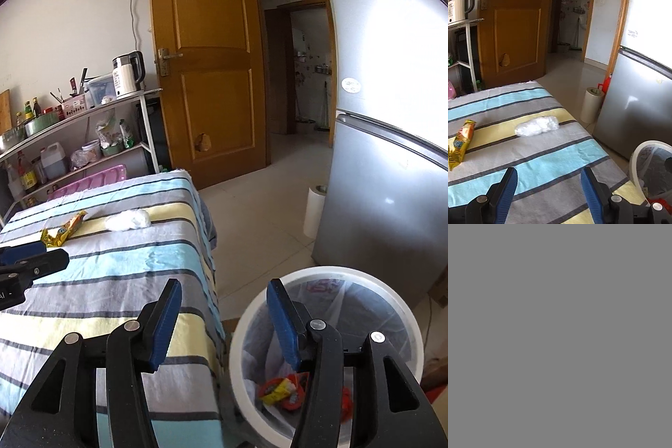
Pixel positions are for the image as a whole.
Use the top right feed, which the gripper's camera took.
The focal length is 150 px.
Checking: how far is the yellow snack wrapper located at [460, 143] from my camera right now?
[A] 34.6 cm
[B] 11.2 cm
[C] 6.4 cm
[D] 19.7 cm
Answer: D
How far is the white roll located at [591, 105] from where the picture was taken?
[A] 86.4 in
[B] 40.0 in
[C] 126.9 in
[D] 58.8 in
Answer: B
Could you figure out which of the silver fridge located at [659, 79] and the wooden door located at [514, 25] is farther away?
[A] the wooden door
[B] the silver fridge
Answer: A
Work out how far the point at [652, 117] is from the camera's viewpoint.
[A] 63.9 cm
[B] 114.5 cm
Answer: A
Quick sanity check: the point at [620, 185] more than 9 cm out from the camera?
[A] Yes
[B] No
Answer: A
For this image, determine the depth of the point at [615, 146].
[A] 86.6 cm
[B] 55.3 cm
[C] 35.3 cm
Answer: A
